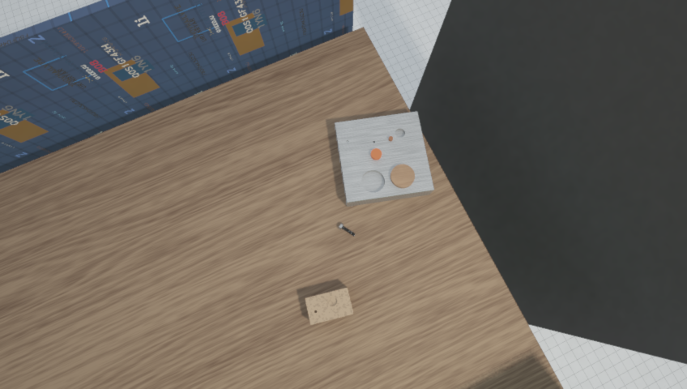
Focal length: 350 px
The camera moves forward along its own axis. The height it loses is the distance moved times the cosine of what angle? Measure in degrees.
13

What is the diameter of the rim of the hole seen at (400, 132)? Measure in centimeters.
2.1

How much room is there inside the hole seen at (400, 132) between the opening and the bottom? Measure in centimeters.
0.8

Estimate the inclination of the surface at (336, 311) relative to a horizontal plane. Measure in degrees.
0

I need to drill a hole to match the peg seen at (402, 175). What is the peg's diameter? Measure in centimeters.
4.9

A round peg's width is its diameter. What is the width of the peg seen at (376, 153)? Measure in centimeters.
2.2

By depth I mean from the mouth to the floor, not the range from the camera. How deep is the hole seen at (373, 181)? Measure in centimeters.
1.0

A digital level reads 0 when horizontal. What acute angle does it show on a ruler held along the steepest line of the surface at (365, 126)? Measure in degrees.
0

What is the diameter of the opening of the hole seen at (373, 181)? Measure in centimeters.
4.7

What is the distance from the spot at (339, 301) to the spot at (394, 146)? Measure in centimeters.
33.1

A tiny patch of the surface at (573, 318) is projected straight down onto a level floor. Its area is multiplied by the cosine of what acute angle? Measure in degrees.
90

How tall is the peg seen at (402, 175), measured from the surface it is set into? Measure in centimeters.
0.8

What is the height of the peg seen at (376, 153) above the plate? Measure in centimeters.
0.9

